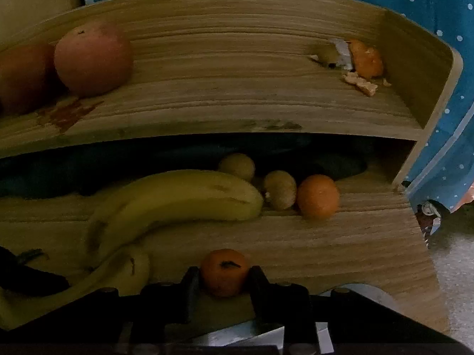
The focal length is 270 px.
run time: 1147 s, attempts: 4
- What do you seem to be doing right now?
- Picking up a small orange fruit
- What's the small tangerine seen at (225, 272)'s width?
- Something like 25 millimeters.
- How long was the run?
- 1147 seconds
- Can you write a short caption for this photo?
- A gripper reaches toward fruit laid out on a wooden shelf unit.
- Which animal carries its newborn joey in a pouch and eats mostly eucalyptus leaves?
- That's the koala, a marsupial from Australia.
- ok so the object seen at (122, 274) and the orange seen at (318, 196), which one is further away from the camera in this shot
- The orange is further.
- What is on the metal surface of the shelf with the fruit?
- The shelf looks like wood rather than metal, and there are bananas and other fruit on it.
